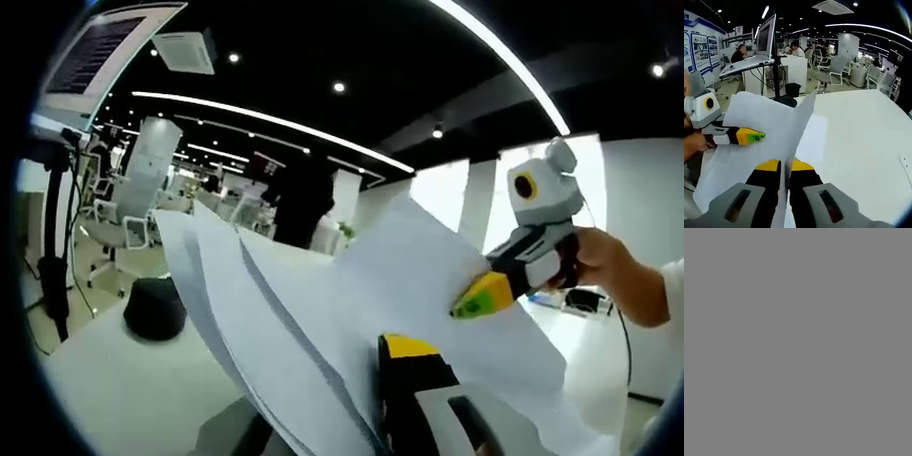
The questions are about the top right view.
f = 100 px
Say how far the white tabletop at pixel (x=860, y=137) is from the spot at pixel (x=846, y=73). Answer: 3.162 metres
From the camera, how far is the papers at pixel (x=759, y=128)? Answer: 0.182 metres
What is the distance between the camera and the spot at pixel (x=722, y=188)? Answer: 0.117 metres
Find the depth of the spot at pixel (x=800, y=154). Answer: 0.217 metres
I'm trying to tell which is farther from the camera, the spot at pixel (x=818, y=54) or the white tabletop at pixel (x=860, y=137). Answer: the spot at pixel (x=818, y=54)
At what distance from the camera does the spot at pixel (x=846, y=73) appear? Answer: 2.766 metres
